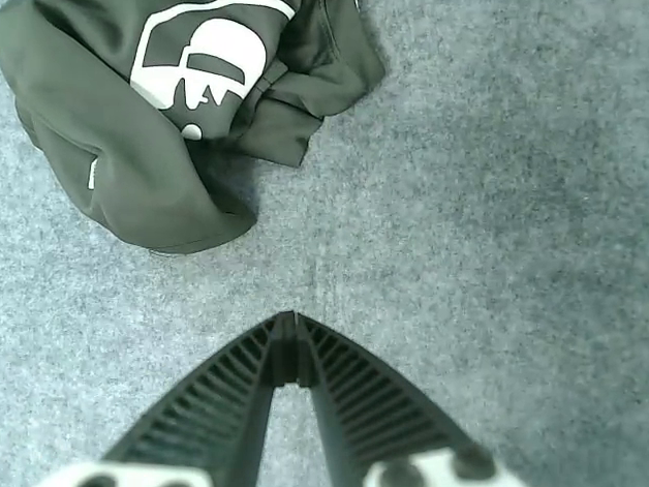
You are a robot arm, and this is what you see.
Prompt: What is the depth value of the crumpled dark shirt at (120, 152)?
Response: About 22.3 centimeters.

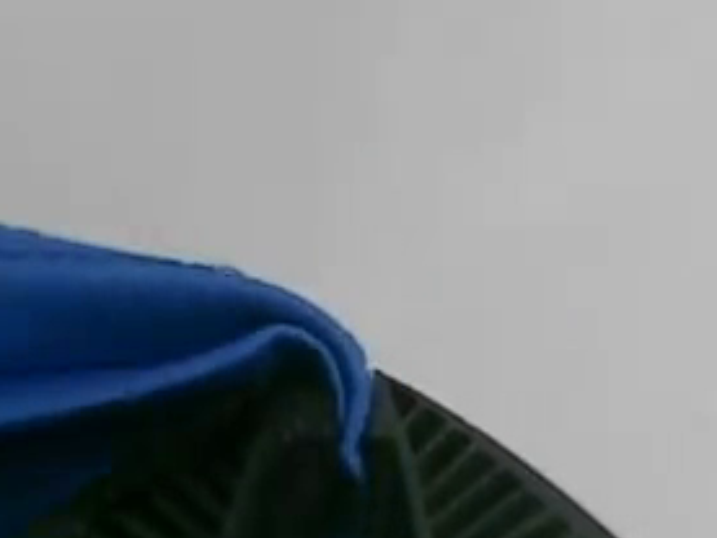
Prompt: What is the depth value of point (418, 151)?
Response: About 39.3 centimeters.

